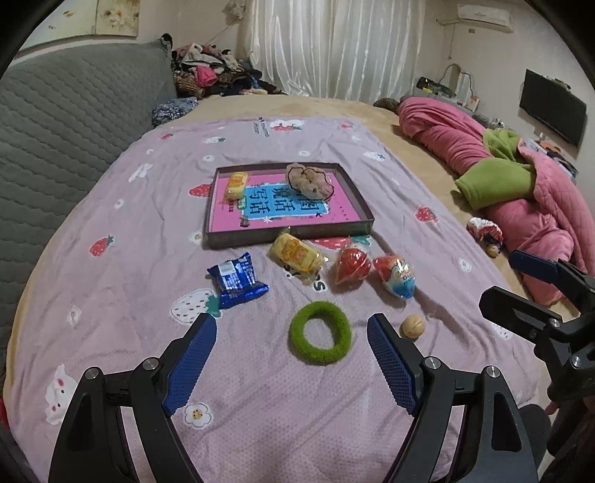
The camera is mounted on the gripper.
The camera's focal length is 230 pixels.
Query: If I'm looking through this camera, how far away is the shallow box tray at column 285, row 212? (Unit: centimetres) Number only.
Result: 44.6
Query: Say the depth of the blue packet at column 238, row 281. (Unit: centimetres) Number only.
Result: 30.7
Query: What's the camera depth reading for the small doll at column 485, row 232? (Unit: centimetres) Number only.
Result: 41.9
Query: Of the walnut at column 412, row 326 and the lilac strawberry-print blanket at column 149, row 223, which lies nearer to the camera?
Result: walnut
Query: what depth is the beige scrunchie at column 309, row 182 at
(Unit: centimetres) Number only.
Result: 46.0
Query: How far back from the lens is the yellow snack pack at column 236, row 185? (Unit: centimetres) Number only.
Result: 45.9
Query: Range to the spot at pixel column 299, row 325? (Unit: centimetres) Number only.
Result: 26.8
